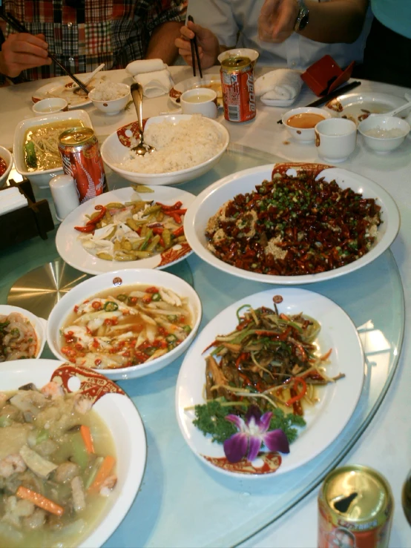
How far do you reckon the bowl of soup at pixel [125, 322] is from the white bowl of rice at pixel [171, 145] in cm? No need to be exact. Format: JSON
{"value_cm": 40}
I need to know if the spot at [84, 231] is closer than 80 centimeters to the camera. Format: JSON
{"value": false}
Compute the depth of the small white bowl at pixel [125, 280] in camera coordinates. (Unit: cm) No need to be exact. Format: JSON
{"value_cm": 99}
